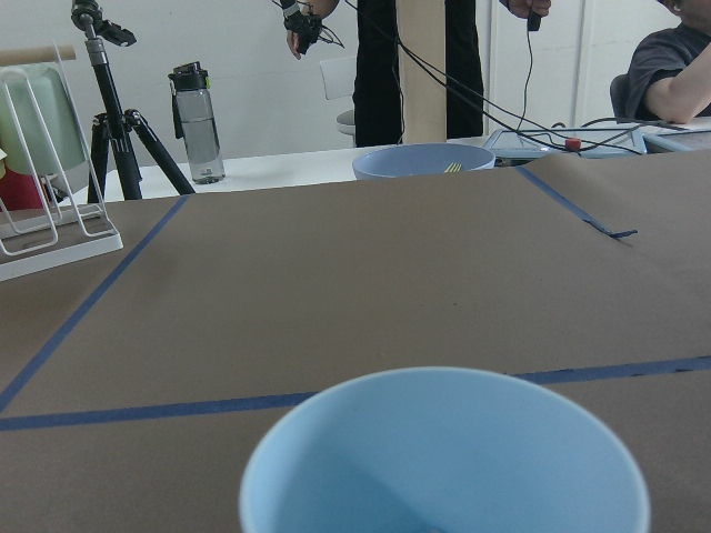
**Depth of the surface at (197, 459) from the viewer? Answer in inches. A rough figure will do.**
9 in.

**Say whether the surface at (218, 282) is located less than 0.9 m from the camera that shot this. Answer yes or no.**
Yes.

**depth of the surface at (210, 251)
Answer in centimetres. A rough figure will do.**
46 cm.

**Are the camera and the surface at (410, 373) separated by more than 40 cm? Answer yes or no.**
No.

